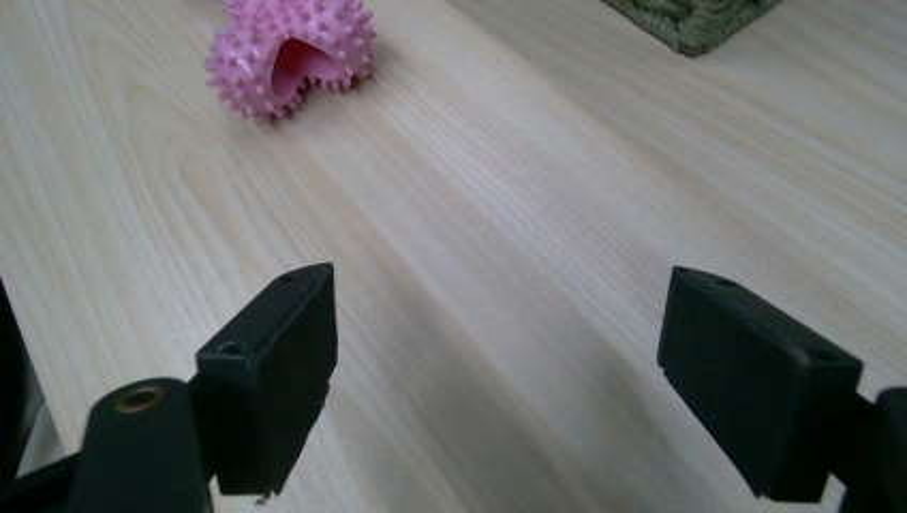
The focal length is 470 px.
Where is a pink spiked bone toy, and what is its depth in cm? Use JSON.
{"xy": [294, 43], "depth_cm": 15.9}
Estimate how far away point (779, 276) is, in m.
0.128
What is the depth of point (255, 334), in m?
0.068
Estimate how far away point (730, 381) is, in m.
0.076
